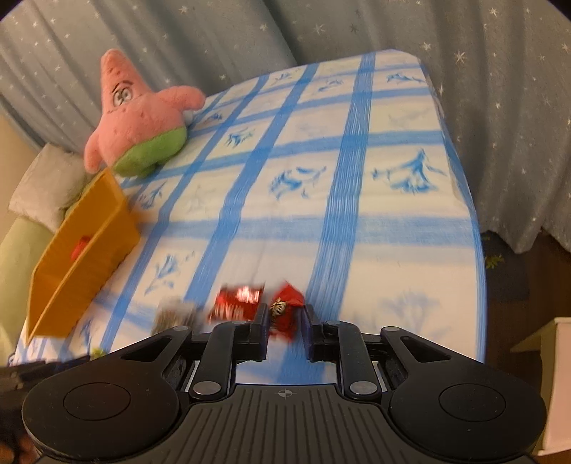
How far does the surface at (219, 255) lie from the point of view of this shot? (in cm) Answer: 25.0cm.
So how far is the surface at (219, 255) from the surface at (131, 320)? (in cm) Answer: 12.9cm.
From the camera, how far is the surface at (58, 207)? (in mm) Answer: 901mm.
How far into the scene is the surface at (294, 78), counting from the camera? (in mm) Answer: 446mm.
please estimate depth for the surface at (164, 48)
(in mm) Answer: 533mm.
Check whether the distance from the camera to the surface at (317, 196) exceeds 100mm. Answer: Yep.
